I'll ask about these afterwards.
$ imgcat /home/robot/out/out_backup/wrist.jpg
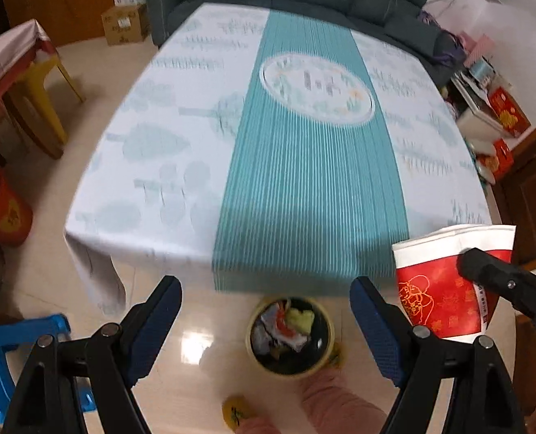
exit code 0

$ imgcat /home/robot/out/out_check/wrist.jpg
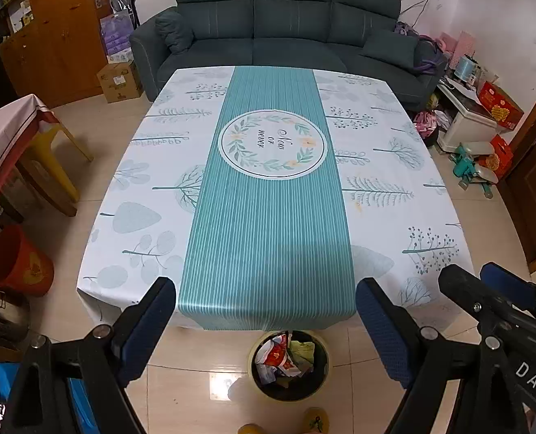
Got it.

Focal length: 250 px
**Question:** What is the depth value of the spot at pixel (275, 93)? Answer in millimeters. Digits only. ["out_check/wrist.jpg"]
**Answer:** 548

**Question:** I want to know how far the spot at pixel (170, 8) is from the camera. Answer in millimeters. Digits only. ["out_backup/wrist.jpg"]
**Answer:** 958

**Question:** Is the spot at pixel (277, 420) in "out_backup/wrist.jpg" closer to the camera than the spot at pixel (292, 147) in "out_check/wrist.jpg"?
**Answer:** no

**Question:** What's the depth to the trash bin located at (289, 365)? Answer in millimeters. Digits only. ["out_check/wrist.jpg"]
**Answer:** 663

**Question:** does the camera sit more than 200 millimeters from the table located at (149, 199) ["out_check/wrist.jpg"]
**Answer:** yes

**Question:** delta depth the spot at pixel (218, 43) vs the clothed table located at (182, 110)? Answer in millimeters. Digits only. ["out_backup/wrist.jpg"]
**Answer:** 86

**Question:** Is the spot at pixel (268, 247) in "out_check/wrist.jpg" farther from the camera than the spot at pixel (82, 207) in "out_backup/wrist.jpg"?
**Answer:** yes

